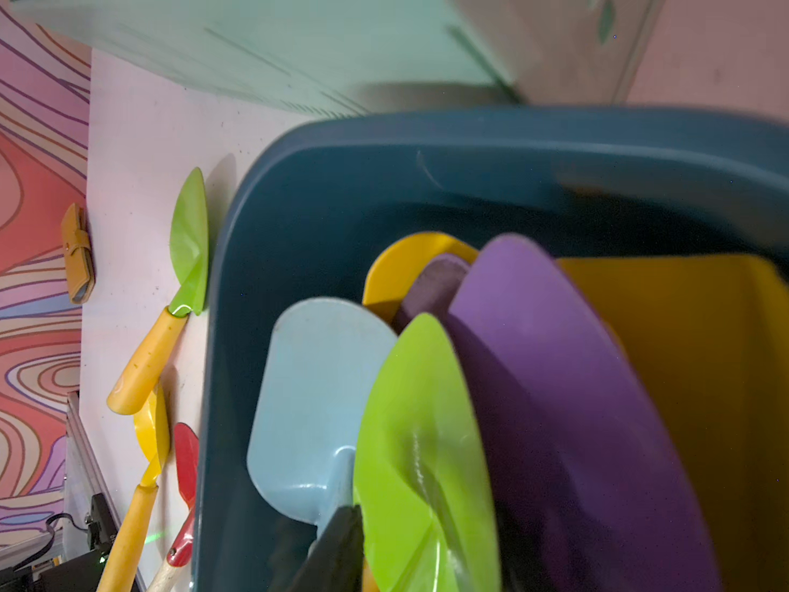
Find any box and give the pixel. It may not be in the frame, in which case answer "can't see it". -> (546, 133)
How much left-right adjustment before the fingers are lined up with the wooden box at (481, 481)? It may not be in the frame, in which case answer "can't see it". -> can't see it
